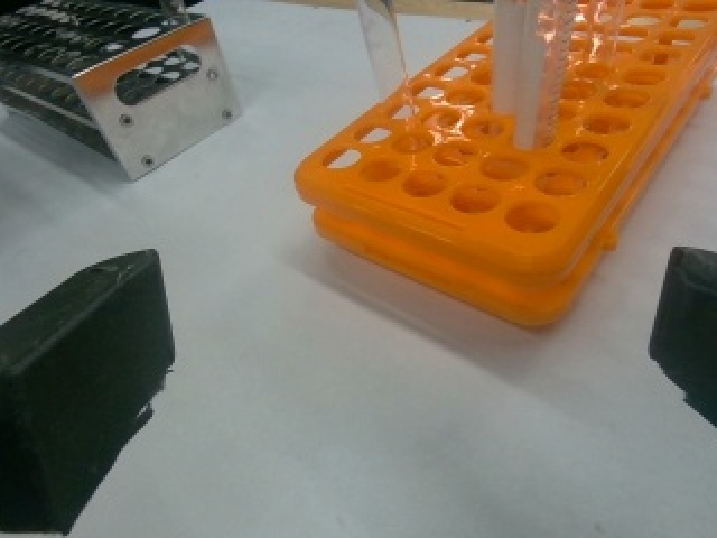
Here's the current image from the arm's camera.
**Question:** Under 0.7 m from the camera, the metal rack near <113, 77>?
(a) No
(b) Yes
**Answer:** (b) Yes

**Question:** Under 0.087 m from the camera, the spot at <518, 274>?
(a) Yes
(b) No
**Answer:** (b) No

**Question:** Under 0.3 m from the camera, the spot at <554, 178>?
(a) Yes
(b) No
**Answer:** (a) Yes

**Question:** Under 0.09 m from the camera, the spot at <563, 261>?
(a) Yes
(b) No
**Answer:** (b) No

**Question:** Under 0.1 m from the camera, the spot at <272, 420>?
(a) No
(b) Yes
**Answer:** (a) No

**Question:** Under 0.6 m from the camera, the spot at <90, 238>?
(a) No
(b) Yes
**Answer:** (b) Yes

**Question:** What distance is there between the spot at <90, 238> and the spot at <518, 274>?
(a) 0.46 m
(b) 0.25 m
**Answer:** (b) 0.25 m

